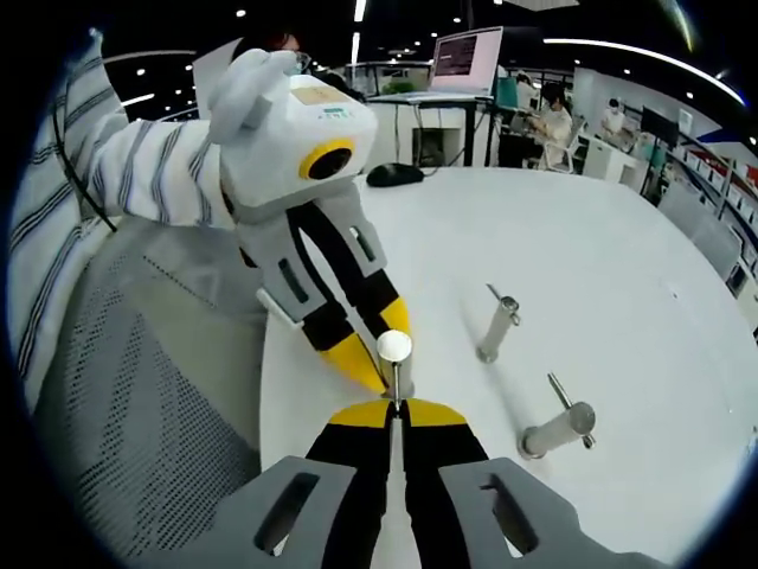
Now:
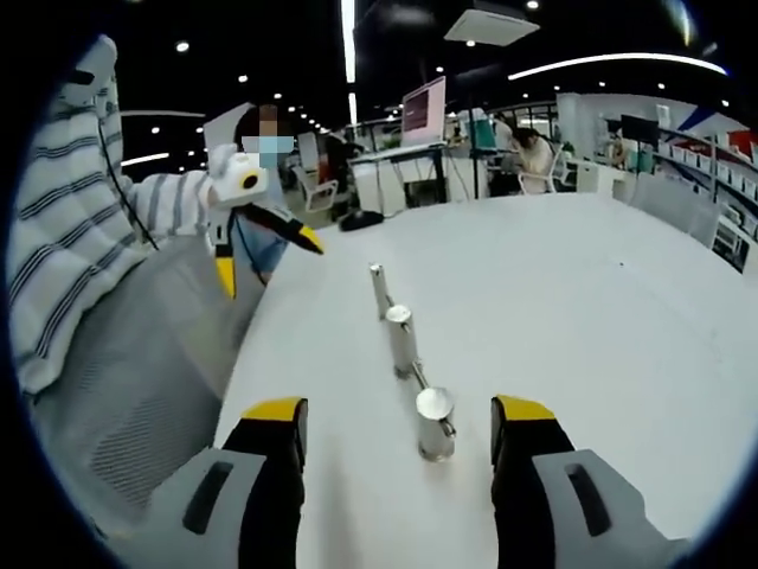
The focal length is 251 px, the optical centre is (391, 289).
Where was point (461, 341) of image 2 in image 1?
[574, 398]
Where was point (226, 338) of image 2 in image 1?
[229, 373]
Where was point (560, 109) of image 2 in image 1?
[576, 82]
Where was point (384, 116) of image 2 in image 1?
[386, 59]
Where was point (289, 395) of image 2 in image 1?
hidden
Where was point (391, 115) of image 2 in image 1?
[394, 58]
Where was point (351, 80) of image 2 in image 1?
[358, 18]
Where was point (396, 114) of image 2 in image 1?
[399, 58]
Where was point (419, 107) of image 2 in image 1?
[460, 52]
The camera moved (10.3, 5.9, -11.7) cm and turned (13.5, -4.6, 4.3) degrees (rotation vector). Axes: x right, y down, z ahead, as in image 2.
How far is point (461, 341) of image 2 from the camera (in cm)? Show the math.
Same point in image 1: (574, 398)
Lens distortion: too large to triangulate
Depth by eye ≈ 23.3 cm
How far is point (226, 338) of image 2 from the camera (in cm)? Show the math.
Same point in image 1: (229, 373)
Lens distortion: too large to triangulate
Depth by eye ≈ 28.5 cm
